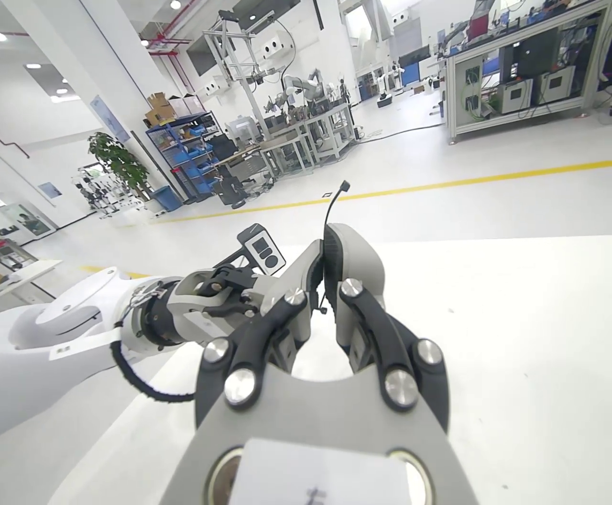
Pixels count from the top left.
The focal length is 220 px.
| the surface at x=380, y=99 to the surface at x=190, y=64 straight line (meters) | 5.051 |
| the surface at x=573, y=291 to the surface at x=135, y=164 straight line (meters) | 6.304 |
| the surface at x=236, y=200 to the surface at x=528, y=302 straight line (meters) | 4.037 |
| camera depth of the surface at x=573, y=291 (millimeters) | 303 |
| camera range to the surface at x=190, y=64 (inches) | 218.2 |
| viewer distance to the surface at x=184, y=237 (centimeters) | 327.1 |
